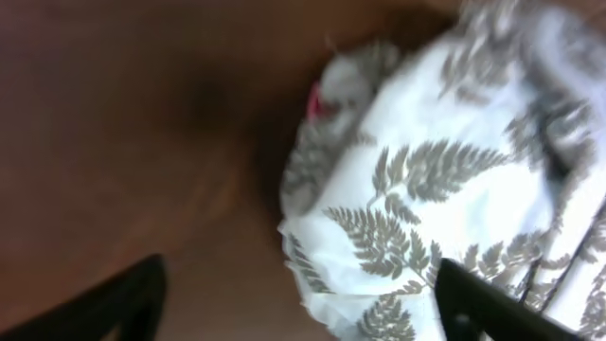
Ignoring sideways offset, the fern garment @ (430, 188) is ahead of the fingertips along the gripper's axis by 11.2cm.
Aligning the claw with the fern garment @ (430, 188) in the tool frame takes 8.7cm to the right and 2.7cm down.
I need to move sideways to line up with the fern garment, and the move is 8.7cm to the right.
